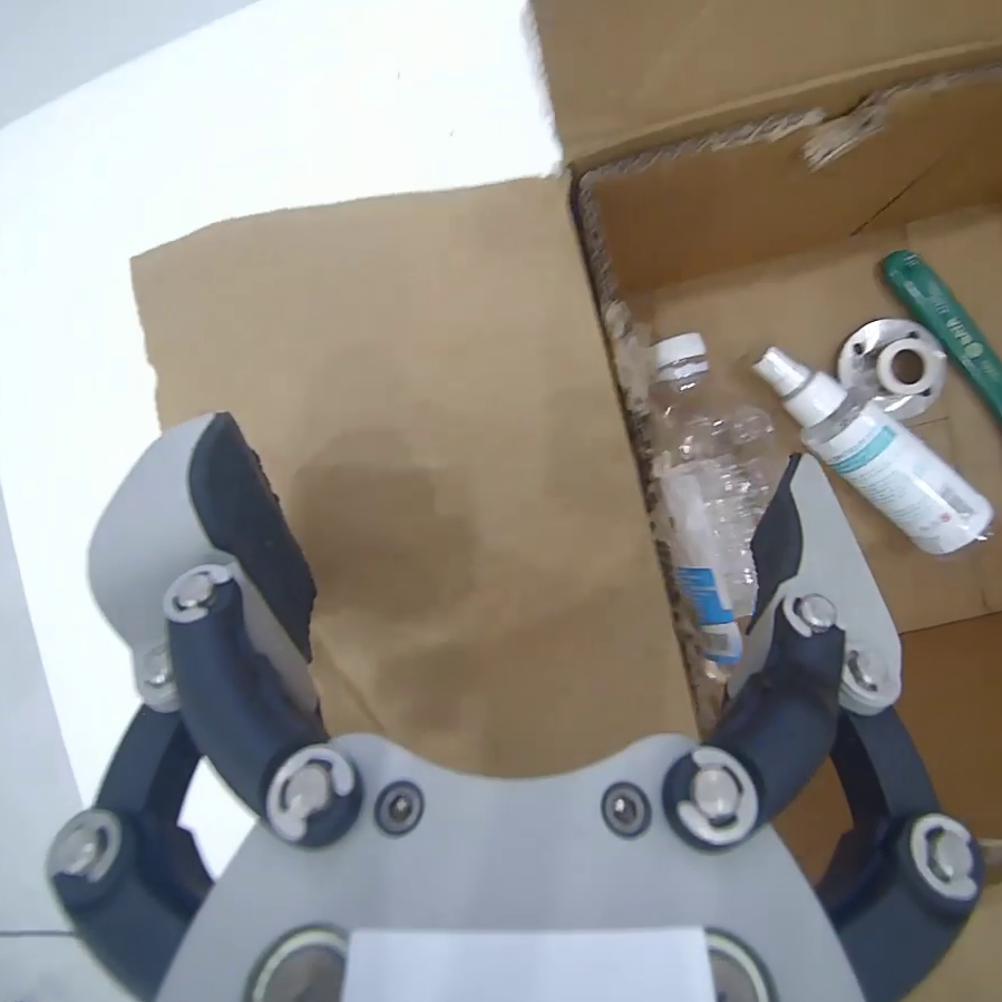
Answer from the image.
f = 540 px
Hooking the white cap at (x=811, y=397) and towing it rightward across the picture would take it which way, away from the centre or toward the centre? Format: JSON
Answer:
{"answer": "away from the centre"}
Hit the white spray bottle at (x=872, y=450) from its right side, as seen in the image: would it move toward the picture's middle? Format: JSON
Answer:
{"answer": "yes"}
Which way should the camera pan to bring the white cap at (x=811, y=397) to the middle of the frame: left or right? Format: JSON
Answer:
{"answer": "right"}
